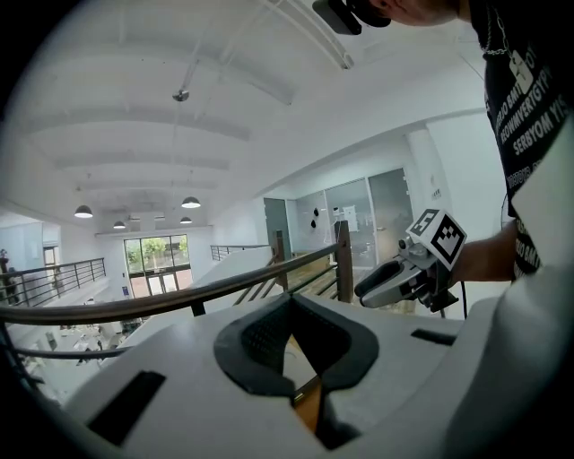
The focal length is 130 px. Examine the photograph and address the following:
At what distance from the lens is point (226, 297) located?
6.305ft

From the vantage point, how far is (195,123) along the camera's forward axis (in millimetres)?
2197

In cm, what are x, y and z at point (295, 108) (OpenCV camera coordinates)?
(12.5, -217.6, 201.0)

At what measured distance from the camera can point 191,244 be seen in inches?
222.80

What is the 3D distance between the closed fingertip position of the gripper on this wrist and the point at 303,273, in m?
4.070

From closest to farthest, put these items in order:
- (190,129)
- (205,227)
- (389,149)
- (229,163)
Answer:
(190,129)
(389,149)
(229,163)
(205,227)

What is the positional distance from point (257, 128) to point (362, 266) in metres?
4.536

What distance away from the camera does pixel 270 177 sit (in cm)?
264.0

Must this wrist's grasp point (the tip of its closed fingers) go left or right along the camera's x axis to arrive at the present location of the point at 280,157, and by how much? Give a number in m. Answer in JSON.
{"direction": "left", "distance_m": 0.165}

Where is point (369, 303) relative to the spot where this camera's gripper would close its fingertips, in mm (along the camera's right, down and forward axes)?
(119, 65, 69)

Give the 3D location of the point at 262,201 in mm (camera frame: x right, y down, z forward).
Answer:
(-786, -806, 3990)

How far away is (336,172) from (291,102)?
229.8 cm

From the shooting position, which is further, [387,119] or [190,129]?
[190,129]

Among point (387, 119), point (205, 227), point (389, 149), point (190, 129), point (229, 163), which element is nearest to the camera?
point (387, 119)

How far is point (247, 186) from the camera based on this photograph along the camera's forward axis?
3350 millimetres

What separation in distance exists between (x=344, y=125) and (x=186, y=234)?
710.8 cm

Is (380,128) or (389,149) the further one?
(389,149)

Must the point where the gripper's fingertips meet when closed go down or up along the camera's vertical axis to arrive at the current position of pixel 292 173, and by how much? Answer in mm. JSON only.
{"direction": "up", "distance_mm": 986}

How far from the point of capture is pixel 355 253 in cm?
356.9

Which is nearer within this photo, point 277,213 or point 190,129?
point 190,129

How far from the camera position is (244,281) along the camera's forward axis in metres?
0.711

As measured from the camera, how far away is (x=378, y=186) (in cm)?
301.1

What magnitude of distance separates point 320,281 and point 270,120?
391.2cm

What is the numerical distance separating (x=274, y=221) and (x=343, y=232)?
283.2 cm

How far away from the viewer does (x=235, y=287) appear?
0.667m

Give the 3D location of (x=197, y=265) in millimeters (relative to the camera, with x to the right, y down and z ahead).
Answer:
(-4387, 1827, 5750)

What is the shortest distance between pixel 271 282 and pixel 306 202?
9.881ft
